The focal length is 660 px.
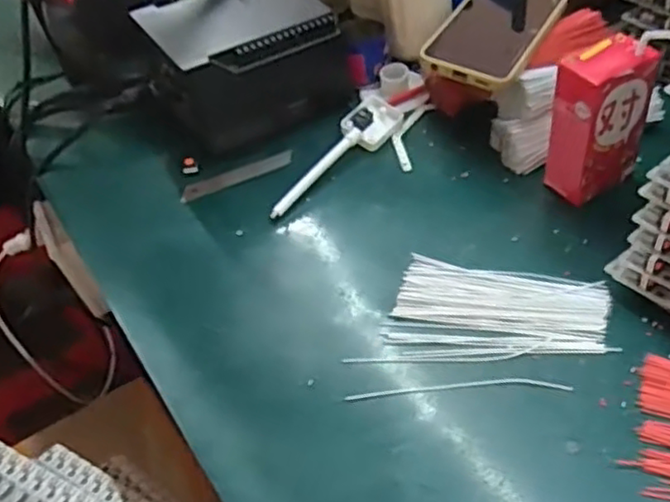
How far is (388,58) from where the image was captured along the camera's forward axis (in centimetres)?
62.5

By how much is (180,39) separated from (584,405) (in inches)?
16.46

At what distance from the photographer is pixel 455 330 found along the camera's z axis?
0.430 metres

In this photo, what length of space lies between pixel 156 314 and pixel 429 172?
0.238 m

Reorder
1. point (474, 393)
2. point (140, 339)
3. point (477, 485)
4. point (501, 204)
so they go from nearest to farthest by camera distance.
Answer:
point (477, 485)
point (474, 393)
point (140, 339)
point (501, 204)

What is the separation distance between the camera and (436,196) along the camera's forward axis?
1.729 feet

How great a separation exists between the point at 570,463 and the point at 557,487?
0.018m

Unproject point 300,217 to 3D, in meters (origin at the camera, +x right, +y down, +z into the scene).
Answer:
(-0.023, -0.024, 0.531)

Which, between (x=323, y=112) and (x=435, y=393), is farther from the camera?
(x=323, y=112)

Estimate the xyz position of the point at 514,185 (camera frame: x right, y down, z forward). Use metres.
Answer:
(0.147, -0.053, 0.528)

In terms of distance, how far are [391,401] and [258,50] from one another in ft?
0.982

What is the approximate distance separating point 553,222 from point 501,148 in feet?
0.285

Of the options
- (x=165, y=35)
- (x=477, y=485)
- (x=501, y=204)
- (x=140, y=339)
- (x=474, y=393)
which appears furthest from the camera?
(x=165, y=35)

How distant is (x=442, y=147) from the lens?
1.868 feet

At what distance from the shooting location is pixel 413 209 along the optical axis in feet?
1.703

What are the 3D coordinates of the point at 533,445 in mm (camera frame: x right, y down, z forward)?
(115, 112, 359)

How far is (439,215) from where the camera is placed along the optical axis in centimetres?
51.1

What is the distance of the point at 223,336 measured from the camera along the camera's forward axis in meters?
0.463

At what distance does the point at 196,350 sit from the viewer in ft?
1.485

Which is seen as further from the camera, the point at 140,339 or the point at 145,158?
the point at 145,158

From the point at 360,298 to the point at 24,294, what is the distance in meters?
0.362

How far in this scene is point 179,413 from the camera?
1.338 feet

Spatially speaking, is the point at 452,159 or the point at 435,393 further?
the point at 452,159
